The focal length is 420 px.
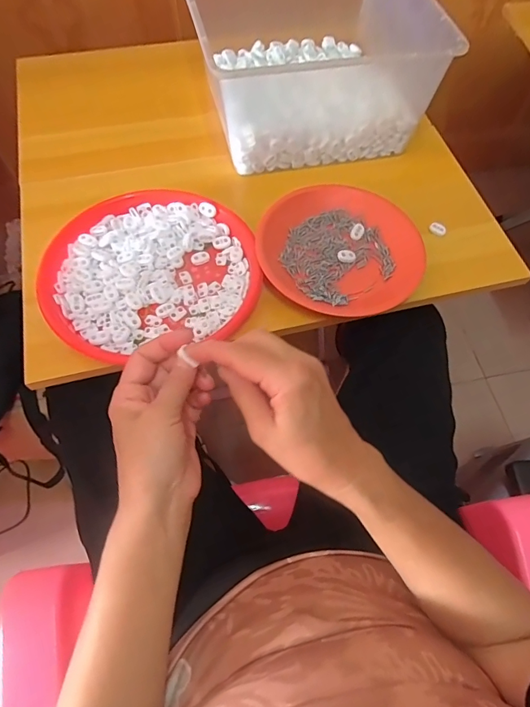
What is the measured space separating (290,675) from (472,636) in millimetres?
146

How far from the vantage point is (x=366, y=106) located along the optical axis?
574 mm

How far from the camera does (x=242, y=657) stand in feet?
1.000

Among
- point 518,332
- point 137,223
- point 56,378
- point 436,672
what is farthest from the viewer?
point 518,332

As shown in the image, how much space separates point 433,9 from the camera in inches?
20.62

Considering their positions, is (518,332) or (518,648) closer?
(518,648)

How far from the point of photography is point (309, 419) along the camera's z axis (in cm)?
27.4

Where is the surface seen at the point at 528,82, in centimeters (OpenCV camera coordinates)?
(59.0, -60.3, 96.5)

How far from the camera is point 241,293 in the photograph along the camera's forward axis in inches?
19.07

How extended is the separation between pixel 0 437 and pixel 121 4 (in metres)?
0.780

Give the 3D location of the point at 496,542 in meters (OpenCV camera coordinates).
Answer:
(0.224, 0.183, 0.388)

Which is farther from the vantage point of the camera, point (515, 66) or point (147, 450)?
point (515, 66)

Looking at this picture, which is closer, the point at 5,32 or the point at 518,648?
the point at 518,648

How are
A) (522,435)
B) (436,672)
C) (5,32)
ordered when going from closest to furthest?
(436,672), (5,32), (522,435)

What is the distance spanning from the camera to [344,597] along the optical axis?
1.081ft

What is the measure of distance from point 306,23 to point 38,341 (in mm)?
626

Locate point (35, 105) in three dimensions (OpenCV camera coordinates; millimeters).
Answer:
(-328, -354, 643)

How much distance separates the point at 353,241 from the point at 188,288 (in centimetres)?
21.0

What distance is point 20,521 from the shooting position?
845 millimetres

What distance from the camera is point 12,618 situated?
13.20 inches

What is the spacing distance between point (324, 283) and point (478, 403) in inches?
26.08

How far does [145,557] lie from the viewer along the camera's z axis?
27.3 centimetres

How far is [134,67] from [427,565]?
2.542 ft
